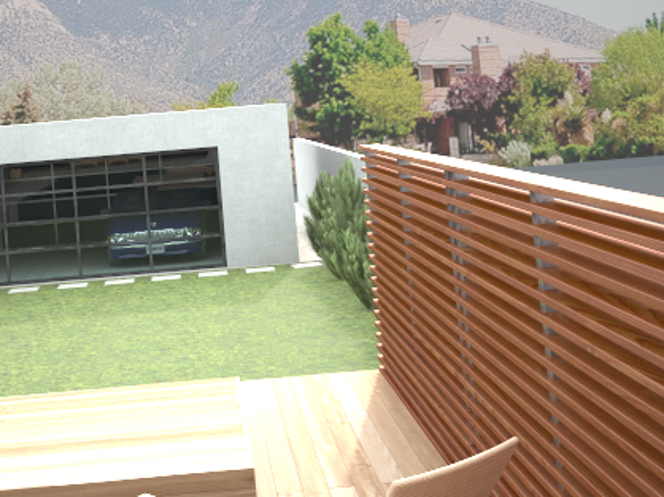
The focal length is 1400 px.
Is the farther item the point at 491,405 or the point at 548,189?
the point at 491,405

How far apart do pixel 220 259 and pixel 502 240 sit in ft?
62.4

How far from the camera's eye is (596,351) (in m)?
4.93

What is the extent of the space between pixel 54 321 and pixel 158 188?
17.8 feet

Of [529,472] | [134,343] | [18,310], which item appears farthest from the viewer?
[18,310]

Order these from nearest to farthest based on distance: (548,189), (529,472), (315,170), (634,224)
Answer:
1. (634,224)
2. (548,189)
3. (529,472)
4. (315,170)

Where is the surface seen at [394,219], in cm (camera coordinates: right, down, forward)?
(41, -20, 954)

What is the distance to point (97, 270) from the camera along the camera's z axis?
2485 centimetres

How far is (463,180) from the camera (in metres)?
7.37

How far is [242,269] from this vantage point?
974 inches

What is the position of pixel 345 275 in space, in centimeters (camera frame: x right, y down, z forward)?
(18, 36, 2045)

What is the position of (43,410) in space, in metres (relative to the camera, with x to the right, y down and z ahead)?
(-1.90, 1.05, 9.45)

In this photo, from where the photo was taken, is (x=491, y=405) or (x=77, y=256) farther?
(x=77, y=256)

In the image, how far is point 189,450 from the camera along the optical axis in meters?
8.13

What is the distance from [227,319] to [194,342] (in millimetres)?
1668

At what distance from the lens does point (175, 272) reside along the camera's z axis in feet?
81.5

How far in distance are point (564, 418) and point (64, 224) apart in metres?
20.0

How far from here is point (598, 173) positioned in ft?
160

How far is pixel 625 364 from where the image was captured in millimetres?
4632

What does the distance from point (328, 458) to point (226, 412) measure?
727 millimetres

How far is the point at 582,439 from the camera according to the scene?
5.27 metres

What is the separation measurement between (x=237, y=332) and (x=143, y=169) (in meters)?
7.75

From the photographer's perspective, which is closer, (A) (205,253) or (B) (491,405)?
(B) (491,405)
